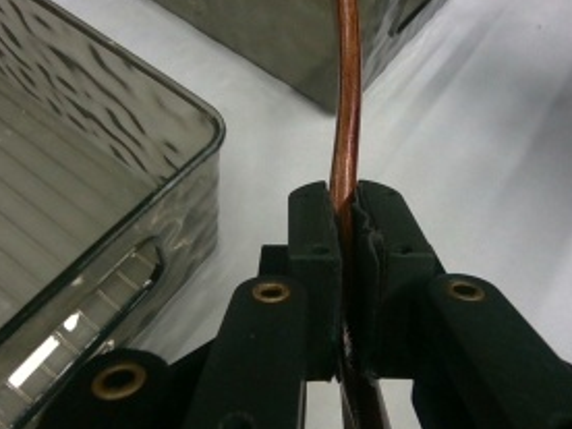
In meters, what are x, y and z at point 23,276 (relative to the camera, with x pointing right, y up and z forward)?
(-0.102, -0.024, 0.177)

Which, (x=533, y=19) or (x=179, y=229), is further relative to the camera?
(x=533, y=19)

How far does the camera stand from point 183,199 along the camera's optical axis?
5.15 inches

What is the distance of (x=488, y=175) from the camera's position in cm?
23.0

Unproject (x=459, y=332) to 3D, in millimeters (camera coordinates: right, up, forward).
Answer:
(24, -17, 62)

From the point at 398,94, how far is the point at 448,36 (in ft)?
0.22

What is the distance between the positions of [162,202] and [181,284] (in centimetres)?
6.6

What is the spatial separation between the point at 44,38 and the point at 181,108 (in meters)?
0.07

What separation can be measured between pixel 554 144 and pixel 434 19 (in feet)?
0.36

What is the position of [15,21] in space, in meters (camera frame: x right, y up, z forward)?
(-0.100, 0.072, 0.167)

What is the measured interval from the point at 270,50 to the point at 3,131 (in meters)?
0.13

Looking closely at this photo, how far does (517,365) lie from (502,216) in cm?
18.2

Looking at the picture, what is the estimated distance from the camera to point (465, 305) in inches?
2.69

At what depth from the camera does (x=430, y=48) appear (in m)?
0.27

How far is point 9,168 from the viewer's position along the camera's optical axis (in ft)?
0.65

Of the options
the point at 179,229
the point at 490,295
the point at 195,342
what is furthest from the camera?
the point at 195,342

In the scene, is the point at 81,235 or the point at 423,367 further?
the point at 81,235

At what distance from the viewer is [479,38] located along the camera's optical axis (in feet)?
0.92

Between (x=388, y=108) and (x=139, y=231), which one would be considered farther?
(x=388, y=108)

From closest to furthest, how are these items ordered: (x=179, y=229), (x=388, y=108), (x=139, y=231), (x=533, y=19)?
1. (x=139, y=231)
2. (x=179, y=229)
3. (x=388, y=108)
4. (x=533, y=19)

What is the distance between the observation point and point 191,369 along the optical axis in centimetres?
6.7

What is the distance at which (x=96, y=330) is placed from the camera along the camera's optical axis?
14.1 centimetres

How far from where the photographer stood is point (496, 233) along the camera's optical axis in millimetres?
214
